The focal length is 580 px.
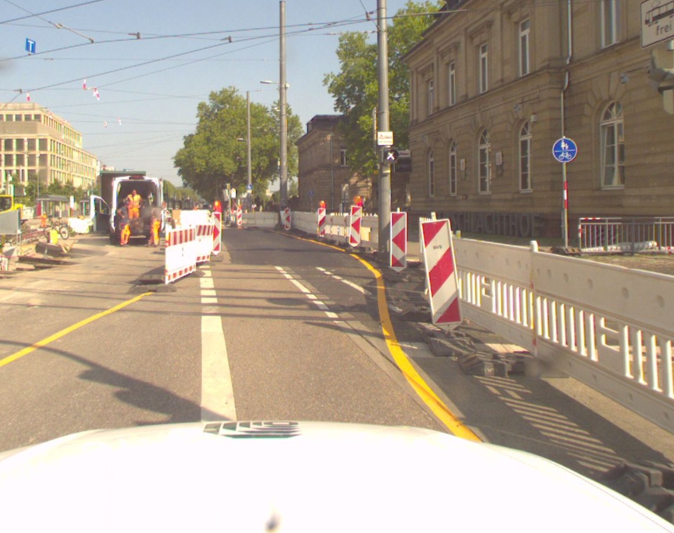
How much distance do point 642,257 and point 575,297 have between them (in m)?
12.0

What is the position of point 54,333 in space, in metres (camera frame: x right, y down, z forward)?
(-3.26, 0.77, 6.33)

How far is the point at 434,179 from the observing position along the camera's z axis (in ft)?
103

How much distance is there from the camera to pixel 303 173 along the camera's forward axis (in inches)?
2872

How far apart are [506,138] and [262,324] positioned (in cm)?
1970

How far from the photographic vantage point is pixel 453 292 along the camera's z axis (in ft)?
20.4

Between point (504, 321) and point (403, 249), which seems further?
point (403, 249)

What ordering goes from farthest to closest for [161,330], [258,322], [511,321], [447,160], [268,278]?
[447,160], [268,278], [258,322], [161,330], [511,321]

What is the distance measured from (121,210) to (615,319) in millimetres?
20029

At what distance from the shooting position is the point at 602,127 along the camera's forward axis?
64.7 ft

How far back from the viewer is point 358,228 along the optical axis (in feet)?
54.6

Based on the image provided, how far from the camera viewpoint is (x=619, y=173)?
762 inches

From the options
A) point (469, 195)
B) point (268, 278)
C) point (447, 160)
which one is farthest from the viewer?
point (447, 160)

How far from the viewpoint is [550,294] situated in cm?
517

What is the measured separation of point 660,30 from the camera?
567 centimetres

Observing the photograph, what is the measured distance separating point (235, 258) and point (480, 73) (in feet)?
54.0

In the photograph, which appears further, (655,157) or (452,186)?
(452,186)

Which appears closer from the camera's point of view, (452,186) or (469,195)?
(469,195)

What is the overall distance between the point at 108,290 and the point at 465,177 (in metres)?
21.2

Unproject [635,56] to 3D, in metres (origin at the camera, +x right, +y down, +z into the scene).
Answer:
(8.39, -6.03, 17.74)

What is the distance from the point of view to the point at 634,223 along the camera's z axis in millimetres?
15991

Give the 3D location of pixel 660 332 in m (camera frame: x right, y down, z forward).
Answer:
(1.86, 0.36, 3.85)

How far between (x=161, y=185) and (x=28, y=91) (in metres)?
6.37
